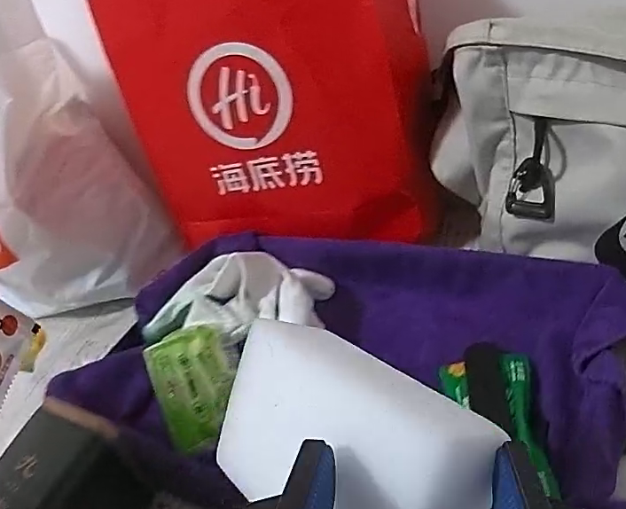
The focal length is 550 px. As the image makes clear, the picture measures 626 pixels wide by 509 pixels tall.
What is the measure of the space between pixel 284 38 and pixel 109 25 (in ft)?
0.506

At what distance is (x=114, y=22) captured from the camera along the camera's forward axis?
1.283 ft

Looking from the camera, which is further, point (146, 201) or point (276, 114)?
point (146, 201)

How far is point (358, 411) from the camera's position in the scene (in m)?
0.120

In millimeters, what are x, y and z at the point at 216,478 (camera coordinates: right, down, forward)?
(-52, 111, 260)

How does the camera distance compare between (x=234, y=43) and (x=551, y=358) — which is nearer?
(x=551, y=358)

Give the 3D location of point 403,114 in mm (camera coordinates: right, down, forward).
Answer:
(62, -100, 376)

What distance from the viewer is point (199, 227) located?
0.490 m

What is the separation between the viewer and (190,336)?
0.333 meters

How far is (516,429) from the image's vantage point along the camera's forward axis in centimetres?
25.6

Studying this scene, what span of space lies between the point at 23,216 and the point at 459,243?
372 mm

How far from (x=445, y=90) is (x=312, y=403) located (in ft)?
1.098

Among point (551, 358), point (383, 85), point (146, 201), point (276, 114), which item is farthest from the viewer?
point (146, 201)

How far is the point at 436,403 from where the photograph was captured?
119 mm

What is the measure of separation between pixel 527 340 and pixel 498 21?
0.656 feet

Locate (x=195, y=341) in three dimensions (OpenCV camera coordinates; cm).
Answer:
(-7.4, 5.2, 33.2)

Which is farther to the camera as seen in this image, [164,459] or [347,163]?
[347,163]

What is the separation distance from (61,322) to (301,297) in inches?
11.89

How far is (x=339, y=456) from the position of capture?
11.8 cm

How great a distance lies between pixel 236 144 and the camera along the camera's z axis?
0.420 meters

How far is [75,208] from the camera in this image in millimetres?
453

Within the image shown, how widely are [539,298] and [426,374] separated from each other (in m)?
0.088

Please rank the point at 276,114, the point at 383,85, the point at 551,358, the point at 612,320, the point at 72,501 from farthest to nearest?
1. the point at 276,114
2. the point at 383,85
3. the point at 551,358
4. the point at 612,320
5. the point at 72,501
